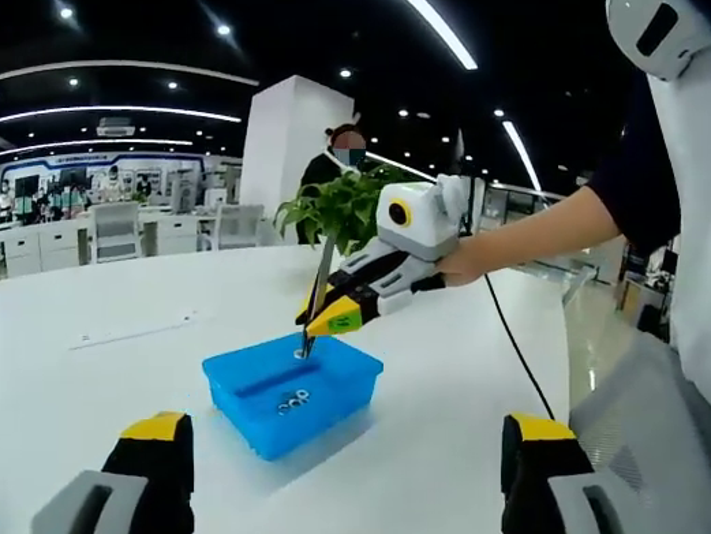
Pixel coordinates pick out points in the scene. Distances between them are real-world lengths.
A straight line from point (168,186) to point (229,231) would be 365.5cm long.
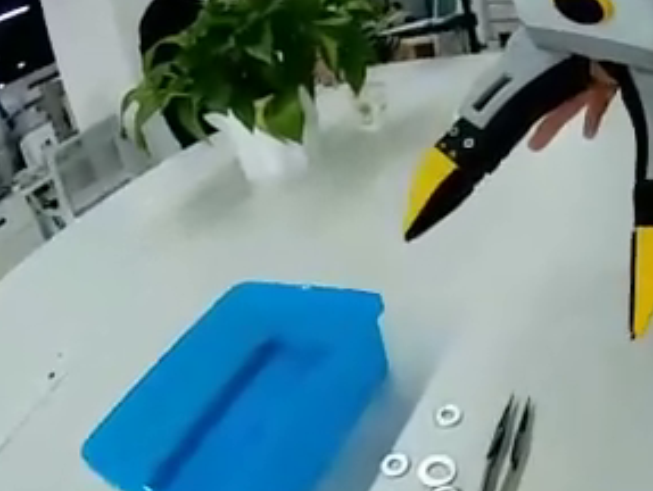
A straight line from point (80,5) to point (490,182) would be 354.4cm long.
